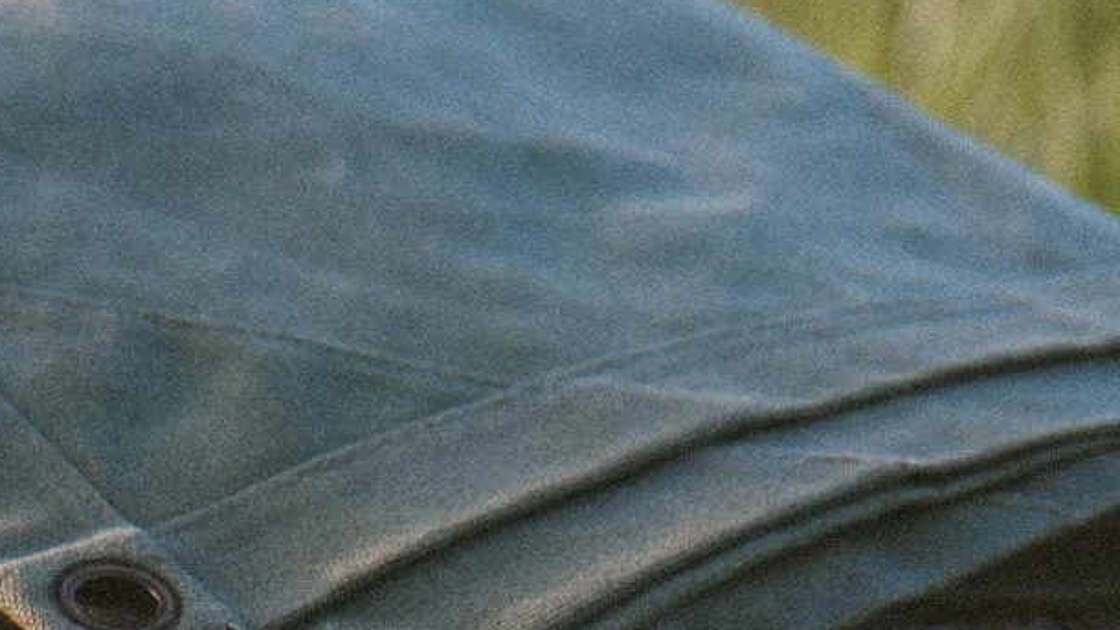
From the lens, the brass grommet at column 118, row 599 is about 66.6 centimetres away.
